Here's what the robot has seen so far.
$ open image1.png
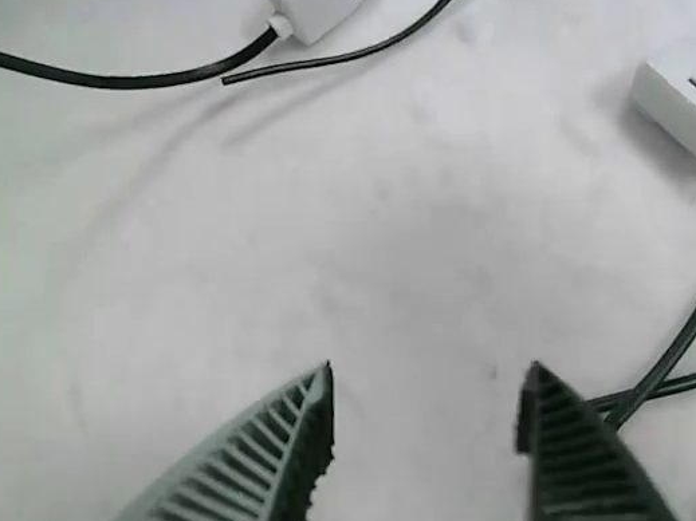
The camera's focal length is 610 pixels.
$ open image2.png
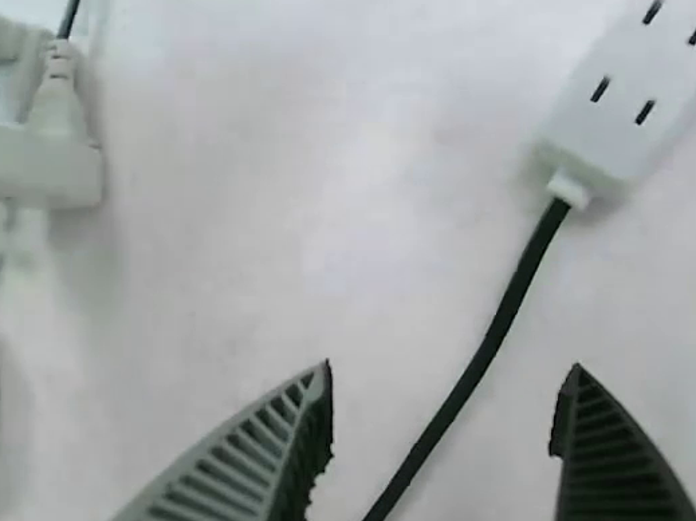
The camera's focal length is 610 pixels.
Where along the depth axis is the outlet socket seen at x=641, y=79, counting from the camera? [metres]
0.156 m.
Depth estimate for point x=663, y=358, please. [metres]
0.160 m.
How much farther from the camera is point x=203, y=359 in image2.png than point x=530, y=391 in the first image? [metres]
0.077 m.
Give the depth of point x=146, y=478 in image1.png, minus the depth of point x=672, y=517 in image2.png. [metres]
0.121 m.
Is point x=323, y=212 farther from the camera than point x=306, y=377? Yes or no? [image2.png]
Yes.
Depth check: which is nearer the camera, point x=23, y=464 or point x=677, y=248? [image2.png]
Point x=677, y=248.
